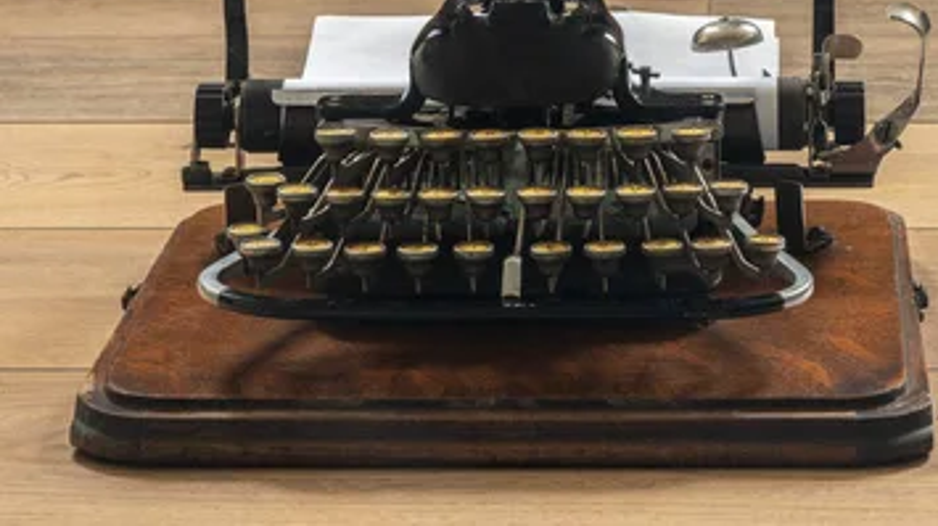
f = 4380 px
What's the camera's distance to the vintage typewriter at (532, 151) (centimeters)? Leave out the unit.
176.8
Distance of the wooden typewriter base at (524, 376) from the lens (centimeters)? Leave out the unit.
177.3
